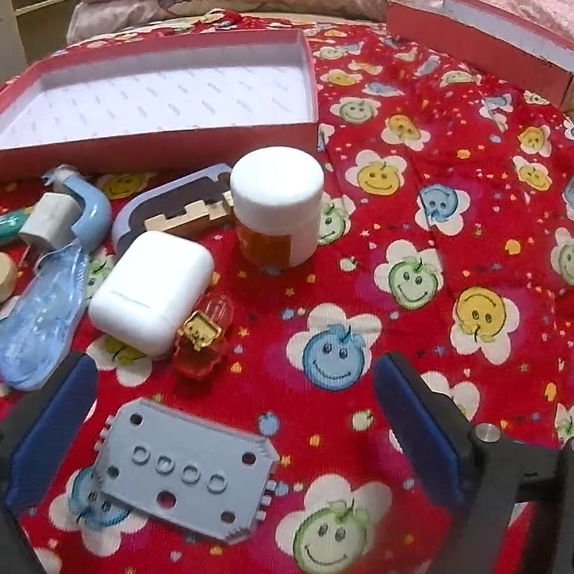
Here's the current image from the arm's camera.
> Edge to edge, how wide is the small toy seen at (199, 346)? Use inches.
Just about 0.8 inches.
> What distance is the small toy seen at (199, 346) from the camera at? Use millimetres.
The camera is 140 millimetres from the small toy seen at (199, 346).
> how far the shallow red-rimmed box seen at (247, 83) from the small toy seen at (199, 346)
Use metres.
Straight line: 0.235 metres.
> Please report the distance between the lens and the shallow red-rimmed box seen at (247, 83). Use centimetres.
Its depth is about 29.4 centimetres.
